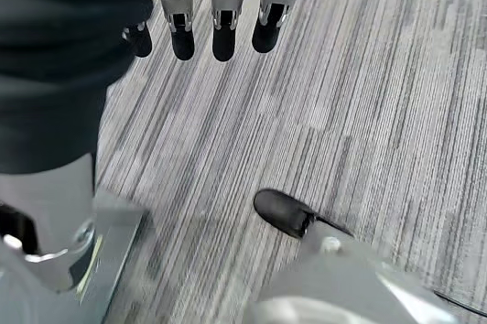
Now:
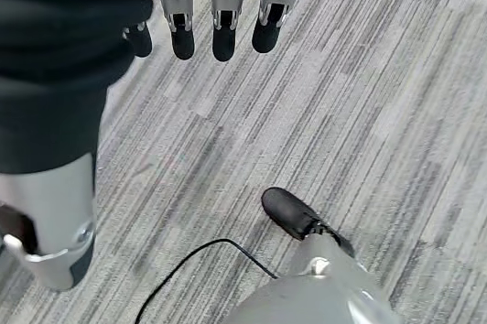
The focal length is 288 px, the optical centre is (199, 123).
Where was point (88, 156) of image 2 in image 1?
on the gripper
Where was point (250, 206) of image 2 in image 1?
[427, 224]
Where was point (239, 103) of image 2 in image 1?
[367, 104]
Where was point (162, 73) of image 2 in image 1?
[253, 87]
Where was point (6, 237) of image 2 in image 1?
on the gripper
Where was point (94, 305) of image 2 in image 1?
out of view
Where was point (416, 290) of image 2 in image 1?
out of view
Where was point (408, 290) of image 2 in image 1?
out of view
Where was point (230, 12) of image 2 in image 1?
on the gripper
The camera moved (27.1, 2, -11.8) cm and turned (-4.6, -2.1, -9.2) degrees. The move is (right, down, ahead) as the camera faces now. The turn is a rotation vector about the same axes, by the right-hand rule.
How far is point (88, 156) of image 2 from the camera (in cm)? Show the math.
Same point in image 1: it moves with the camera, so can't triangulate
Estimated depth ≈ 6.6 cm
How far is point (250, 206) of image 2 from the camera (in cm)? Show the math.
Same point in image 1: (427, 224)
Lens distortion: small
Corrected for the turn = (427, 224) rotated by (4.6, 2.1, 9.2) degrees = (420, 237)
Shift in x = 420 - 250 = 170 px
Pixels from centre = 420 - 199 = 221 px
Depth = (focal length × move right - pixels from centre × move ahead) / shift = (288 × 27.1 - 221 × (-11.8)) / 170 = (7804.8 - (-2607.8)) / 170 = 10412.6 / 170 = 61.3 cm
